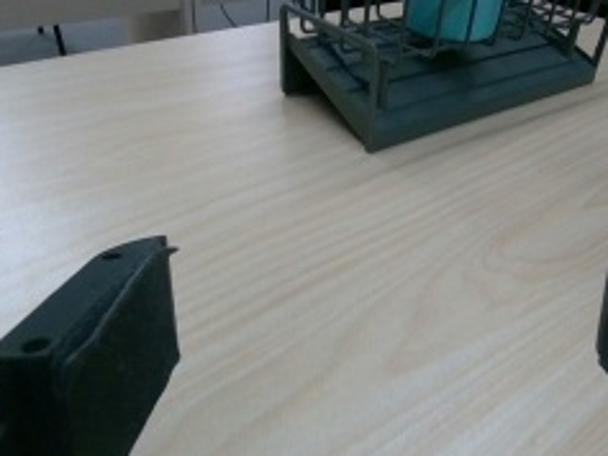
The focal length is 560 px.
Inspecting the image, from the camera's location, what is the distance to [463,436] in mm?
170

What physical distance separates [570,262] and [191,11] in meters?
1.660

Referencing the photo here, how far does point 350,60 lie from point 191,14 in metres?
1.497

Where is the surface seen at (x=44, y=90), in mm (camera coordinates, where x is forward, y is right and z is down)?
(364, -163, -87)

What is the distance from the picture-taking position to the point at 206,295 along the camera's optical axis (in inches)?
8.57

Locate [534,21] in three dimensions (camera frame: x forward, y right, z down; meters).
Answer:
(0.435, 0.186, -0.167)

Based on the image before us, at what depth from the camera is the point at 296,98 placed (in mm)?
372

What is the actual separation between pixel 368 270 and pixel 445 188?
8.2 cm

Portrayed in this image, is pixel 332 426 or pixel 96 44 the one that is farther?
pixel 96 44

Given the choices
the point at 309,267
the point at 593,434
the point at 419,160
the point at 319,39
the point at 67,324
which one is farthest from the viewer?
the point at 319,39

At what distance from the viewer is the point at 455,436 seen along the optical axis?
0.170 m

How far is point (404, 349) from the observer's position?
19.8cm

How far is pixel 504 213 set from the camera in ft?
0.886

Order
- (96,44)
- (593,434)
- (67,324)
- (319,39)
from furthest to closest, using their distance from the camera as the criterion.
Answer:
(96,44) > (319,39) > (593,434) > (67,324)

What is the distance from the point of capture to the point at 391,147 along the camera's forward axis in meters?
0.322

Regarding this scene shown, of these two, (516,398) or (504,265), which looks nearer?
(516,398)

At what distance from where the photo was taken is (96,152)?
0.992 ft

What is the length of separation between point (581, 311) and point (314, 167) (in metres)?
0.149

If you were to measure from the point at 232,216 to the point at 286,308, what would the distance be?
0.211ft

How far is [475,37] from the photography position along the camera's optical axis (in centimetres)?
34.1

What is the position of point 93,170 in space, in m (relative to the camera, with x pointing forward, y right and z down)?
(0.288, -0.105, -0.029)

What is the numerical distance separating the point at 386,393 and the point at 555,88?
1.005 feet
